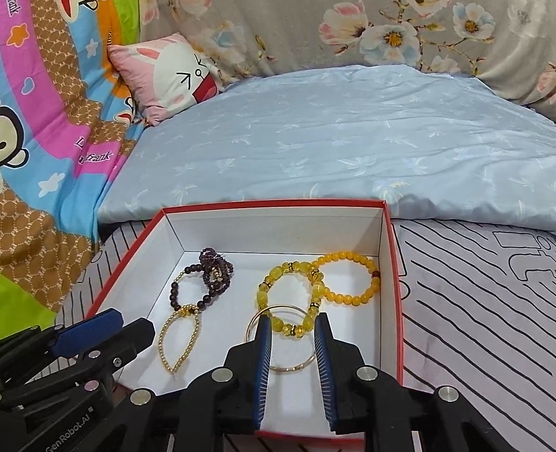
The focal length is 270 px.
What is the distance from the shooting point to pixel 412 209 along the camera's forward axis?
26.9 centimetres

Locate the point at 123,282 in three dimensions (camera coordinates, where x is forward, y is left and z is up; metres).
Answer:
(0.217, 0.144, -0.048)

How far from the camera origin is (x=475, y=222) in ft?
0.836

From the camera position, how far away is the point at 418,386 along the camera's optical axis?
0.146m

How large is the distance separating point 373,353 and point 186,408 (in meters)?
0.160

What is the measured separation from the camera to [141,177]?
433mm

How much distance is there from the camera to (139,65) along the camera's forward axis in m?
0.669

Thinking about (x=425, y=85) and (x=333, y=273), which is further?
(x=425, y=85)

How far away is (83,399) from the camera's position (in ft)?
0.199

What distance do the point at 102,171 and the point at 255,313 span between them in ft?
1.452

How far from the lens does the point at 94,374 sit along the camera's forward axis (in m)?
0.085

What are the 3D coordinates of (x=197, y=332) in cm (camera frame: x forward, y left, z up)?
(21.9, 7.3, -9.3)

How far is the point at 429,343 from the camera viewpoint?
169 mm

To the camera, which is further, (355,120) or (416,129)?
(355,120)

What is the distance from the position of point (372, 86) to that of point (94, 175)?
2.436 feet

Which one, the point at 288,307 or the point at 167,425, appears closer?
the point at 167,425

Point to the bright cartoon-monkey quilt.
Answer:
(30, 109)

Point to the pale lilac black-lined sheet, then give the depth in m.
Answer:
[506,313], 0.165 m

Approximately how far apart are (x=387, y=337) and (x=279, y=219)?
0.467ft
